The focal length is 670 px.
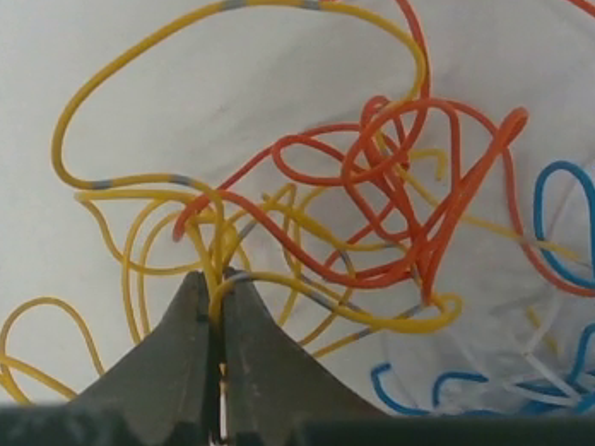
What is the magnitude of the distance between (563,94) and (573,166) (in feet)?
0.069

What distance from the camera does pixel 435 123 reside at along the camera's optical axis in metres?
0.192

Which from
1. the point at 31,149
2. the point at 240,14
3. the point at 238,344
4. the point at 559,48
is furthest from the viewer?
the point at 31,149

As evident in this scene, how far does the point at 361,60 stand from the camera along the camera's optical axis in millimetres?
204

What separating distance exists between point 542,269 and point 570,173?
0.092 feet

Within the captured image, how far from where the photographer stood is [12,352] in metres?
0.255

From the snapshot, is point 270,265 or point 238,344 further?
point 270,265

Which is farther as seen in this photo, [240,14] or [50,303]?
[50,303]

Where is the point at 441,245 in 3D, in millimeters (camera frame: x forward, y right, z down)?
(189, 39, 6)

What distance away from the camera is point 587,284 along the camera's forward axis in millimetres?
187

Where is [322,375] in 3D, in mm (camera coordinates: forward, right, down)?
(87, 3, 20)

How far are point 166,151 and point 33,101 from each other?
2.37 inches

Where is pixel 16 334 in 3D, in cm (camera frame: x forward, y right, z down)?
(25.3, -11.5, 4.5)

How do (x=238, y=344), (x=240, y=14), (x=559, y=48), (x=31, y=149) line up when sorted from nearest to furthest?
1. (x=238, y=344)
2. (x=559, y=48)
3. (x=240, y=14)
4. (x=31, y=149)

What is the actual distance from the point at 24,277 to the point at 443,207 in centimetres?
16.3

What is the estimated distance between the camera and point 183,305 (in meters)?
0.116

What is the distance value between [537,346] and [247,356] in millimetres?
131

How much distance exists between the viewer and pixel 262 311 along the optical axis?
0.113 m

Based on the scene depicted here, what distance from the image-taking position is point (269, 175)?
211 mm

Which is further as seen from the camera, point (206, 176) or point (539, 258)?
point (206, 176)

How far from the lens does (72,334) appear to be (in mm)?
245

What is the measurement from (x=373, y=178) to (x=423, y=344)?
5.4cm

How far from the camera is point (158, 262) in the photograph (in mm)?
231
